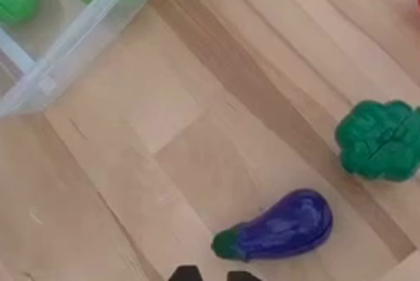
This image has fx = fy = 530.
How much jaw opening does the purple eggplant seen at <278, 225> require? [centimeters] No need to be exact.
Answer:
roughly 3cm
Between the purple eggplant seen at <278, 225> and the dark green broccoli seen at <384, 139>, what's the distance? [centimeters] No need to be exact.
Answer:
7cm
Give the true size of the purple eggplant seen at <278, 225> along its longest axis. [centimeters] No need to be exact.
Answer:
Roughly 6cm at its longest.
What distance is the dark green broccoli seen at <384, 139> from the camera at? [centimeters] No need to be exact.
Answer:
The camera is 27cm from the dark green broccoli seen at <384, 139>.
